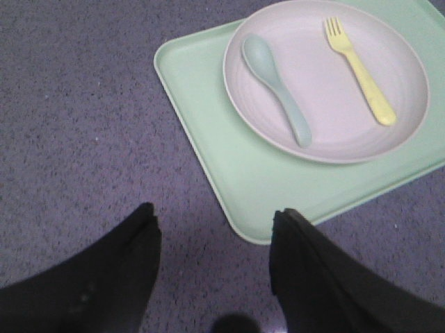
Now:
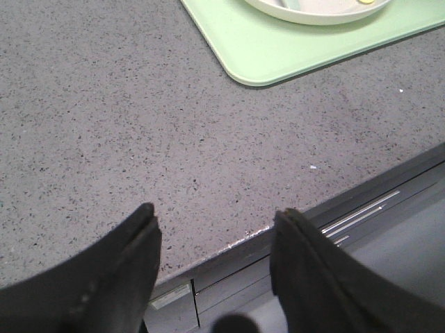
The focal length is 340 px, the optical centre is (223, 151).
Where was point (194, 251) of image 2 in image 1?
out of view
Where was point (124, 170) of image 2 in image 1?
out of view
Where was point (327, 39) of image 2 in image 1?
[337, 174]
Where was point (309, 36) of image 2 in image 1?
[318, 169]
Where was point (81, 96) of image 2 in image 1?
hidden
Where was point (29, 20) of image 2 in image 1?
[15, 146]
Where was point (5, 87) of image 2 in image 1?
out of view
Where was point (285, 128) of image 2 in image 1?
hidden
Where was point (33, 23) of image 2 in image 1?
[20, 150]
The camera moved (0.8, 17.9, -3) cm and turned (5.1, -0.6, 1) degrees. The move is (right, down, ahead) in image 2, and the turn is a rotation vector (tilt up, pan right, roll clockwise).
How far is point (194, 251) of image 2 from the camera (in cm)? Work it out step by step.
In image 1: out of view, so can't triangulate
Depth by eye ≈ 25.7 cm
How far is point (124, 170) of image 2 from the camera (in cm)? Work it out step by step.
In image 1: out of view, so can't triangulate
Depth by eye ≈ 29.1 cm
